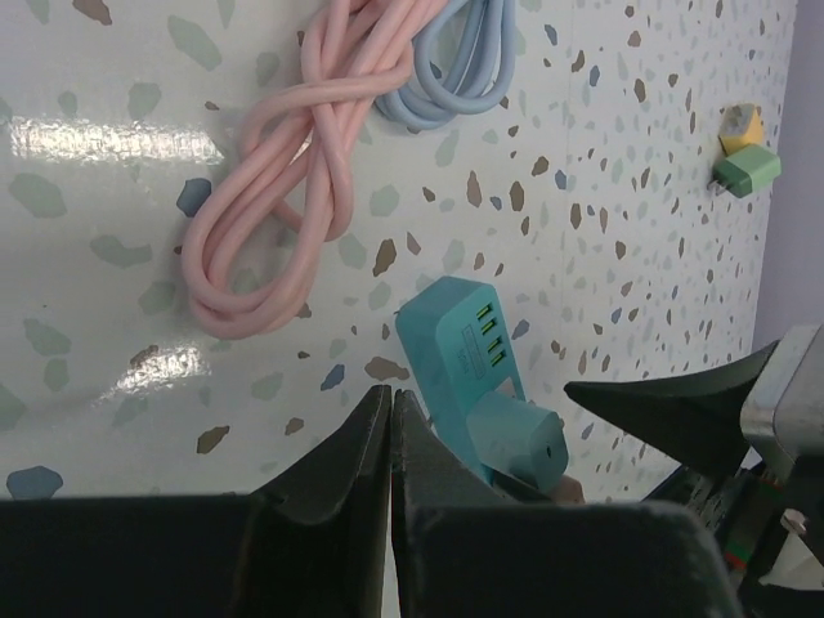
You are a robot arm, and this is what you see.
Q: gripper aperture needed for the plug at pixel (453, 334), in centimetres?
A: 5.6 centimetres
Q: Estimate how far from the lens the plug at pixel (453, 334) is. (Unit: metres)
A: 0.254 metres
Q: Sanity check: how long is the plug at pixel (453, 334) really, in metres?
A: 0.112 metres
